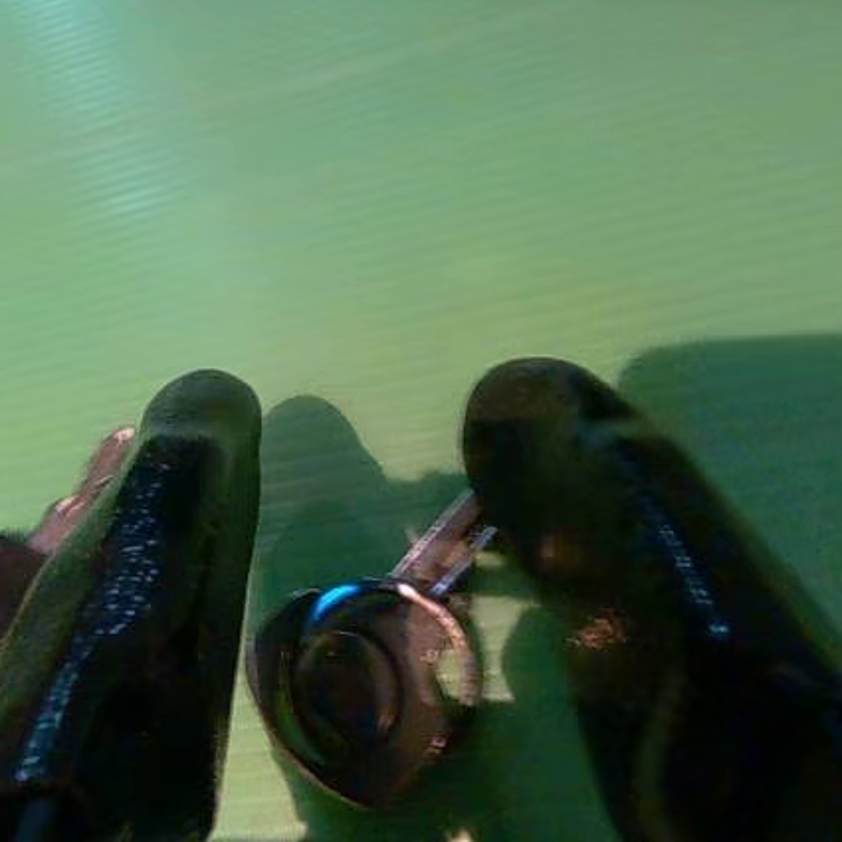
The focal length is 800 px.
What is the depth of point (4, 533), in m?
0.113
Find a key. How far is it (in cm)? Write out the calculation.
Pixel: (361, 672)
Edge pixels: (353, 583), (449, 743)
Size in the image = √((449 - 353)² + (743 - 583)²) = 187 px
Real size ≈ 1.9 cm
Depth = focal length · real size / size in the image = 800 · 1.9 / 187 = 8.1 cm
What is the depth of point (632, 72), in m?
0.117
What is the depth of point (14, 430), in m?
0.122
